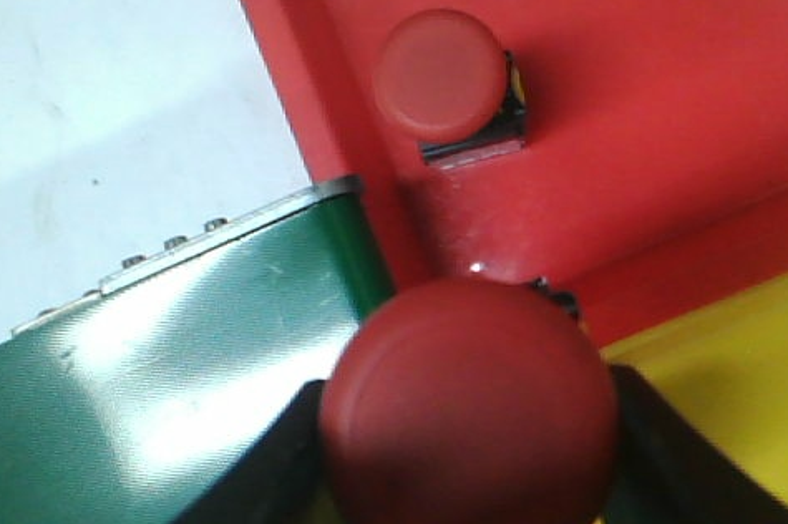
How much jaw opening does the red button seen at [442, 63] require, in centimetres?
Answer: Best guess: 3.5 cm.
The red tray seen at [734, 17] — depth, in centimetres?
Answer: Looks like 27.7 cm.
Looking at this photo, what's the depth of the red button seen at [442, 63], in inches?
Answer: It's 8.6 in away.
